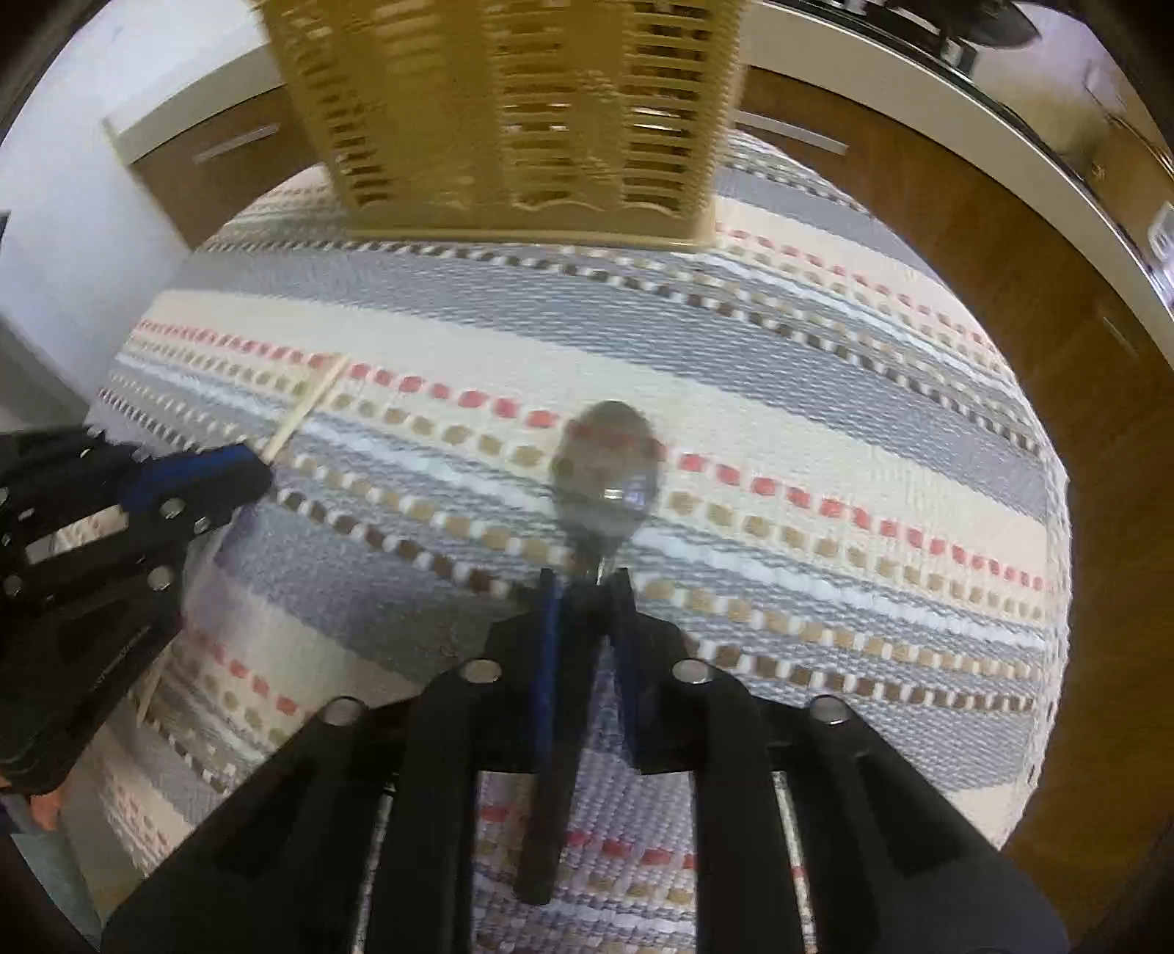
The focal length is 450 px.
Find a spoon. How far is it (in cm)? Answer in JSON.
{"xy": [606, 463], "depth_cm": 14.3}
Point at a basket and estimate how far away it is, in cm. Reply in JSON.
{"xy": [514, 111], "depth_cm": 12.1}
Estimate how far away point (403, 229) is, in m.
0.18
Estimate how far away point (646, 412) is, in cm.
15.1
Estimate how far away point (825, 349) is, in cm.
16.1
